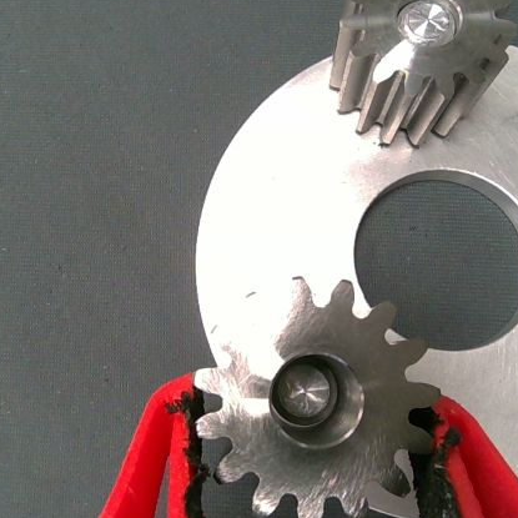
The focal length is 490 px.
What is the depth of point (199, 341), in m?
0.134
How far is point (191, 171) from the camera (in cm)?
14.2
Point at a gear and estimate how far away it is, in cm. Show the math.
Position in the image: (422, 43)
Endpoints: (333, 59), (507, 59)
Size in pixels = 507 - 333 = 174 px
Physical size ≈ 4.1 cm
Distance = focal length · physical size / size in pixels = 490 · 4.1 / 174 = 11.5 cm
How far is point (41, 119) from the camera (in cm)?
14.7
